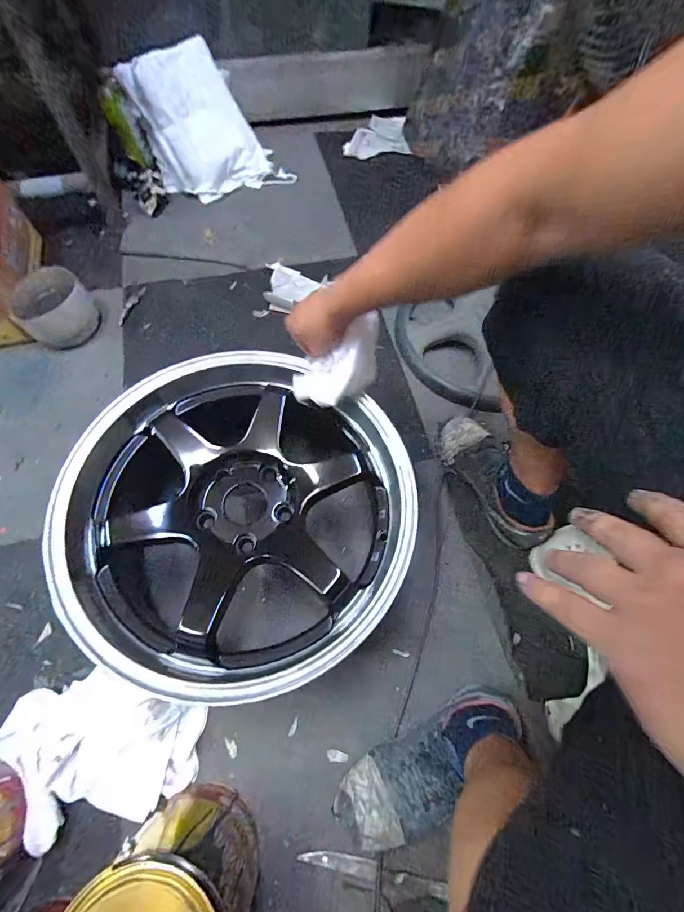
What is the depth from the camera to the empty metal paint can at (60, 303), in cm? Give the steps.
Edge pixels: (24, 278), (87, 342)
Actual size across the view: about 19.3 cm
Apparent size = sqrt((87 - 24)^2 + (342 - 278)^2) = 90 px
Focal length: about 380 px
Depth = focal length * actual size / apparent size = 380 * 19.3 / 90 = 81.5 cm
